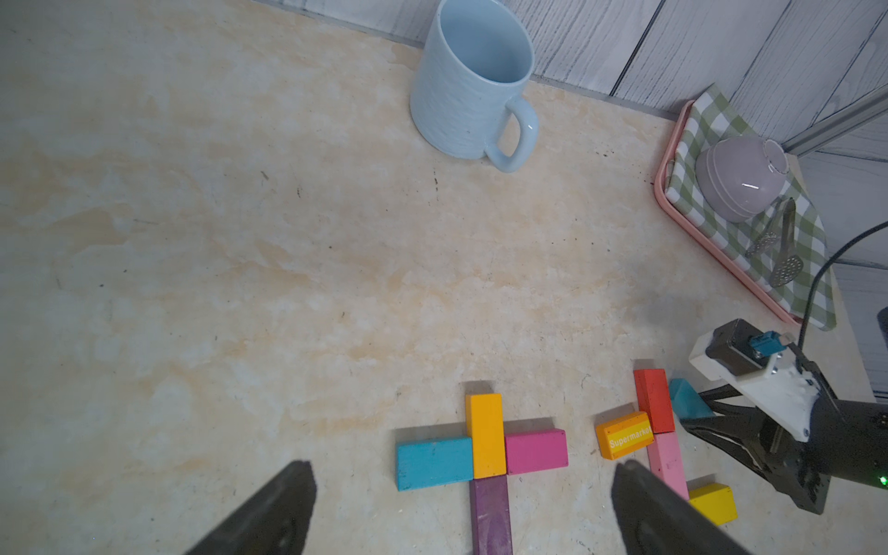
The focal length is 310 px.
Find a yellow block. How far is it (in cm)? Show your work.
Position in the image: (482, 405)
Endpoints: (470, 437), (503, 434)
Span in the image = √((503 - 470)² + (437 - 434)²) = 33 px
True span ≈ 2.9 cm
Depth = focal length · true span / span in the image = 310 · 2.9 / 33 = 27.2 cm
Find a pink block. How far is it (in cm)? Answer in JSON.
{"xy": [534, 449], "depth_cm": 26.6}
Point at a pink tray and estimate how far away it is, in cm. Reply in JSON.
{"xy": [661, 178], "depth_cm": 40.9}
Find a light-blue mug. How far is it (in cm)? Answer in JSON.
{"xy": [479, 45], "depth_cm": 29.9}
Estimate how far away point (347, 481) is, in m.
0.229
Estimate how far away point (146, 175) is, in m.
0.232
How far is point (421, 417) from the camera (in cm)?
25.6
